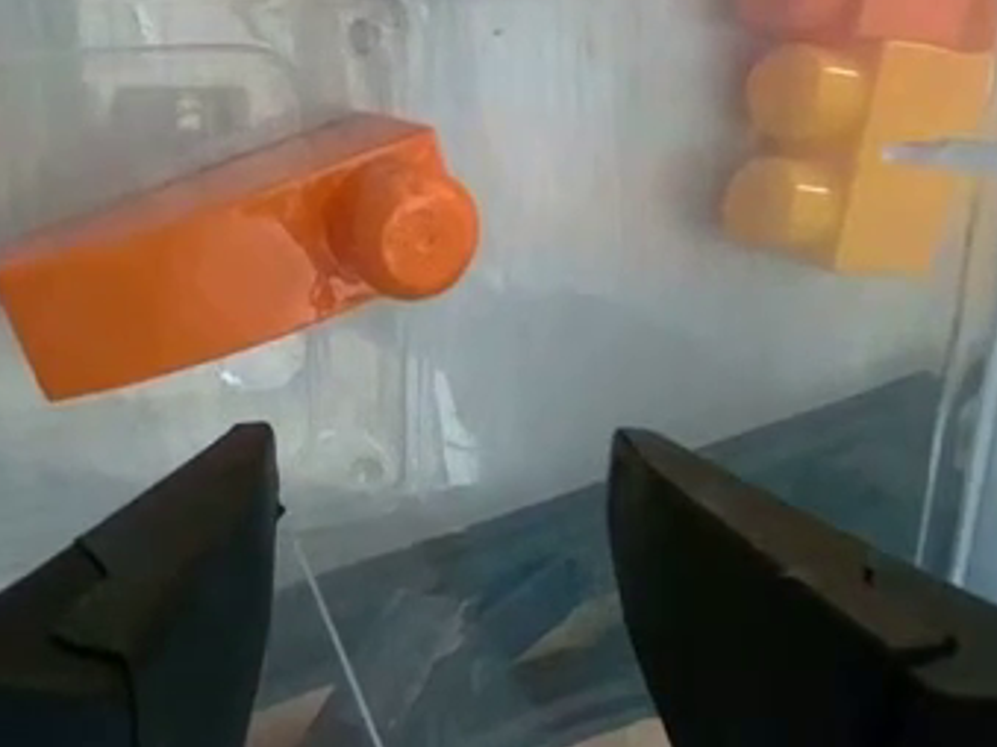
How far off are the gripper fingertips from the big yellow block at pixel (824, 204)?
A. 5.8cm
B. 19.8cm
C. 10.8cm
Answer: B
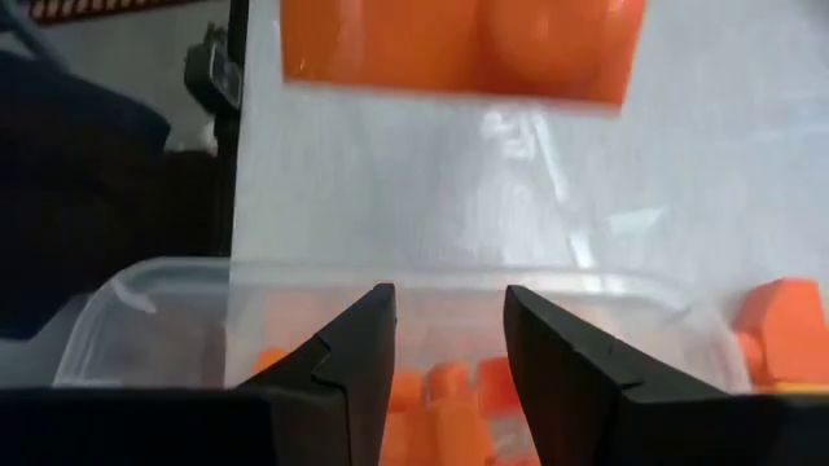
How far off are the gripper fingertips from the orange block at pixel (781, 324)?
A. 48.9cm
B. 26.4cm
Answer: B
